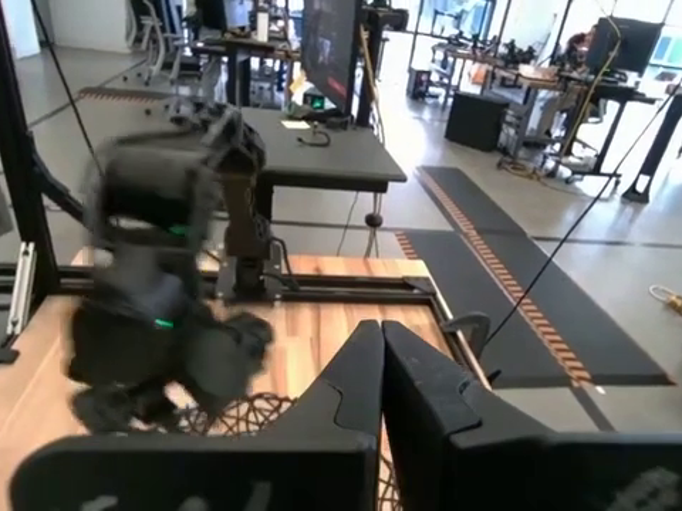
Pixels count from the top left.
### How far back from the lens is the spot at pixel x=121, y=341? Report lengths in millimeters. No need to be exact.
296

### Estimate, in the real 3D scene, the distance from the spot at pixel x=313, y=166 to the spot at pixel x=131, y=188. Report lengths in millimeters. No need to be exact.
862

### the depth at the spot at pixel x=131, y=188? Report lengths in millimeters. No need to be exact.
332

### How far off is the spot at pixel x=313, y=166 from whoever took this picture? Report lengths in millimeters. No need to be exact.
1172

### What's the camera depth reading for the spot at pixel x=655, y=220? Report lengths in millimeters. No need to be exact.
4142

